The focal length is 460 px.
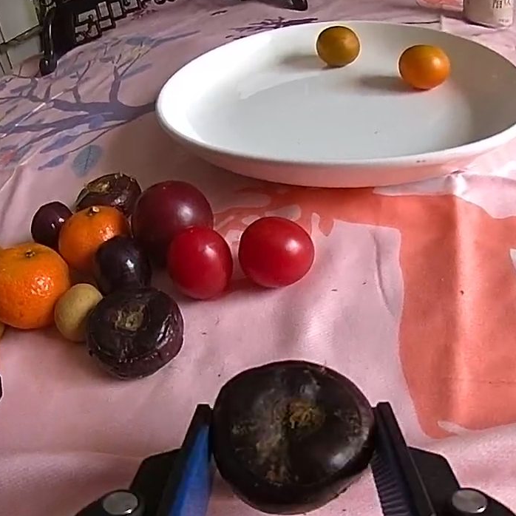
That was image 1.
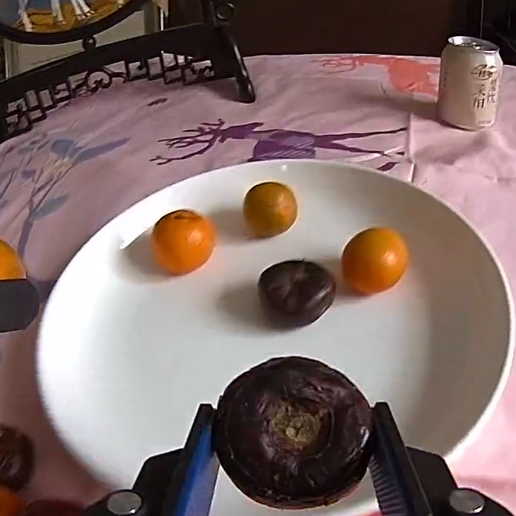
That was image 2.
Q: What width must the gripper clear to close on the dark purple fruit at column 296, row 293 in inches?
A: ~1.6 in
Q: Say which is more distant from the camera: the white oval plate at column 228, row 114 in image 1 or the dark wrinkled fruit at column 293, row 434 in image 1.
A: the white oval plate
